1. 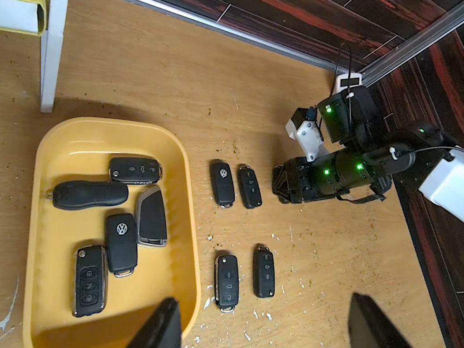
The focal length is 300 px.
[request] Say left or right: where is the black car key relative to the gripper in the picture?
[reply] Left
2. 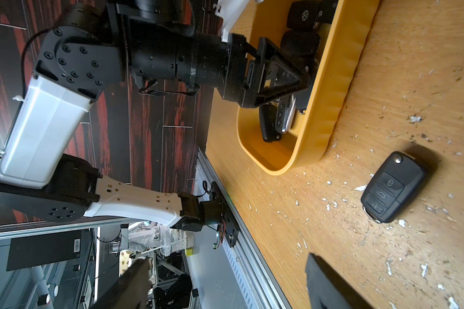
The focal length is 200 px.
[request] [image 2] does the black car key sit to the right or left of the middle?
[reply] Right
